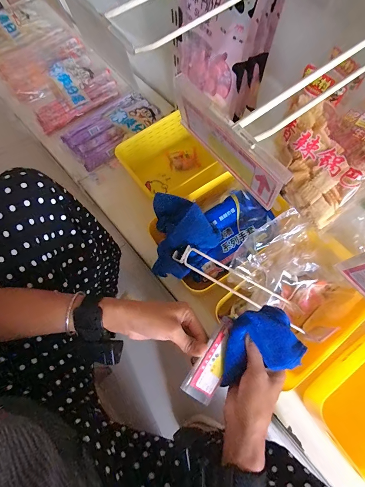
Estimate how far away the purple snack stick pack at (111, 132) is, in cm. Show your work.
Opposite edges: (76, 157), (146, 99)
Actual size: about 27.5 cm
Size in pixels = sqrt((146 - 76)^2 + (157 - 99)^2) = 91 px
Focal length: about 270 px
Depth = focal length * actual size / size in pixels = 270 * 27.5 / 91 = 81.6 cm
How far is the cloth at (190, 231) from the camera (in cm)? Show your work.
Opposite edges: (180, 197), (180, 279)
Actual size: about 17.5 cm
Size in pixels = 279 - 197 = 82 px
Depth = focal length * actual size / size in pixels = 270 * 17.5 / 82 = 57.6 cm
